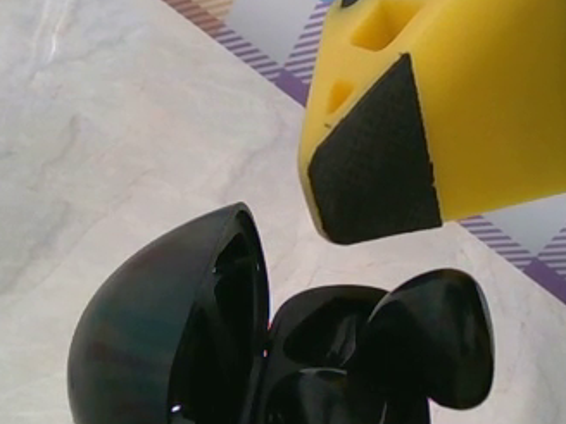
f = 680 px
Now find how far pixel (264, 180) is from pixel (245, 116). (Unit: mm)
It's about 89 millimetres.
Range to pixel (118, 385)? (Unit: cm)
Roughly 6.8 centimetres from the viewpoint.
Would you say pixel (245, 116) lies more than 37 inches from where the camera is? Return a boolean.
False
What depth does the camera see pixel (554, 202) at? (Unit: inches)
That's 27.1 inches.
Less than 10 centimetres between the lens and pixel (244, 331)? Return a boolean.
True
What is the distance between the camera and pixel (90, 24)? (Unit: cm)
I'd say 63.0 centimetres.
